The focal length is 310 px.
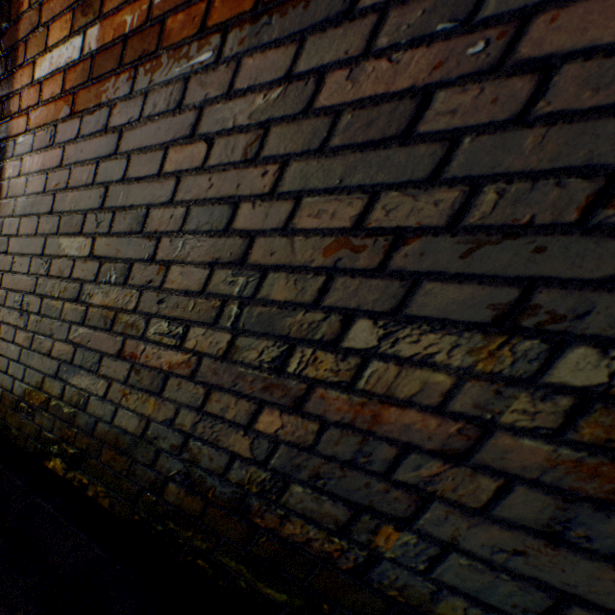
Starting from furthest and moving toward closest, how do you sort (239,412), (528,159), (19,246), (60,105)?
(19,246)
(60,105)
(239,412)
(528,159)

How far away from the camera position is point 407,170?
0.57 metres

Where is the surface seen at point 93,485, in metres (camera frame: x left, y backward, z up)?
(0.81, -1.17, -0.68)

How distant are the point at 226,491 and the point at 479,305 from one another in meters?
0.79

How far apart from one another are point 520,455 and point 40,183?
69.4 inches

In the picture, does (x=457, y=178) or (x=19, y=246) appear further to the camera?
(x=19, y=246)

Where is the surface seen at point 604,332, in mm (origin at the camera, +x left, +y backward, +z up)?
(-441, -456, -38)

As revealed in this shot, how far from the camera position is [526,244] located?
0.50 metres

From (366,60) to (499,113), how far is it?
0.27 metres

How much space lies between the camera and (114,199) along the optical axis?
1.01 m

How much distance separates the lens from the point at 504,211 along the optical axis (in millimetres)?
506

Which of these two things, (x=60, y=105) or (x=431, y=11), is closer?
(x=431, y=11)

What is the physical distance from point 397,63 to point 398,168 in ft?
0.62

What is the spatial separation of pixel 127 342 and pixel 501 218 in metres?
1.08

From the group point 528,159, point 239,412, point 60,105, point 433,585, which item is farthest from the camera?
point 60,105

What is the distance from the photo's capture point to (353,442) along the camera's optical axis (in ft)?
2.15

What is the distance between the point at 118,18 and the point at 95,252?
0.71 metres

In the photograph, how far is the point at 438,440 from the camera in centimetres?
57

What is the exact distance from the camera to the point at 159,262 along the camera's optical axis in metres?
0.93

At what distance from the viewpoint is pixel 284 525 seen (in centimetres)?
75

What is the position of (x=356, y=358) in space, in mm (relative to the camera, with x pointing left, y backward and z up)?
(-101, -643, -108)

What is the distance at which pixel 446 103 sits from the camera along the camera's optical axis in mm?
535

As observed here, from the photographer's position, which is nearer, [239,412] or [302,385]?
[302,385]
